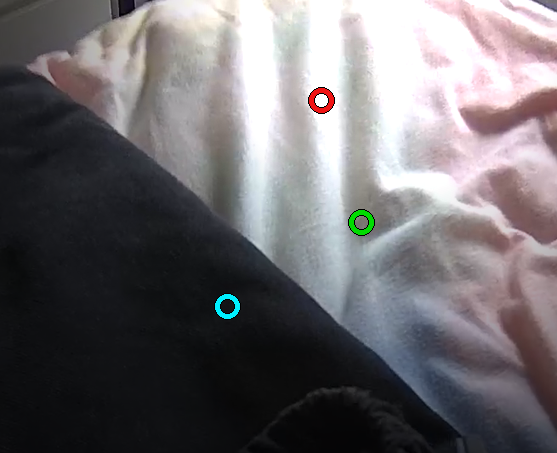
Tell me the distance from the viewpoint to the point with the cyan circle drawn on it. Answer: 8.7 inches.
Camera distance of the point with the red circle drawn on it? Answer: 13.5 inches.
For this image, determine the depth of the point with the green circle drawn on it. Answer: 11.2 inches.
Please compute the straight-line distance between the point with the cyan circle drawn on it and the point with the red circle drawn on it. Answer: 6.3 inches.
